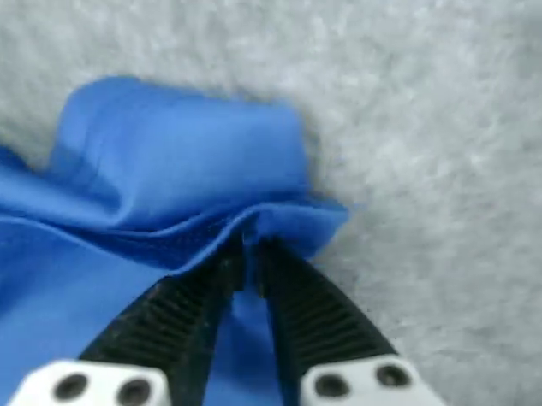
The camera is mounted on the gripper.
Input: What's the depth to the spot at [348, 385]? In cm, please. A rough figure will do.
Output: ~7 cm
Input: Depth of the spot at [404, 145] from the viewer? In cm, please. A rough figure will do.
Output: ~10 cm
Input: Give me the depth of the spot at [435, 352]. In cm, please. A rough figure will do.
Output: ~14 cm
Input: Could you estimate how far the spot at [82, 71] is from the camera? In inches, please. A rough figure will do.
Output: ~4 in
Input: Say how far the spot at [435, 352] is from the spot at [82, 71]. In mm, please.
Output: ~147 mm
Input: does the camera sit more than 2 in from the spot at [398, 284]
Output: Yes
